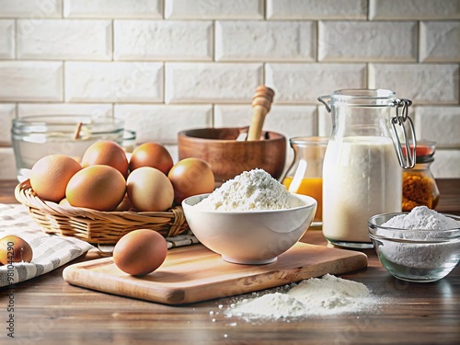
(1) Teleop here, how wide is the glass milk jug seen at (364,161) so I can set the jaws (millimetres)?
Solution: around 94 mm
